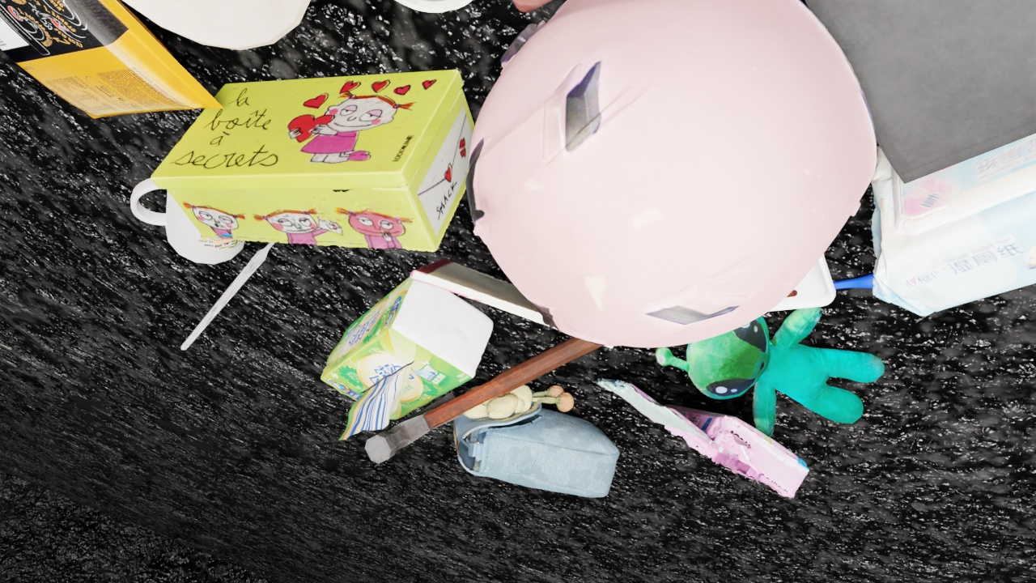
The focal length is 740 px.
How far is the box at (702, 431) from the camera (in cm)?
70.6
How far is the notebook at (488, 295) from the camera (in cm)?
62.0
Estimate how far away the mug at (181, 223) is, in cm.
69.7
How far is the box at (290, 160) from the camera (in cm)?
57.1
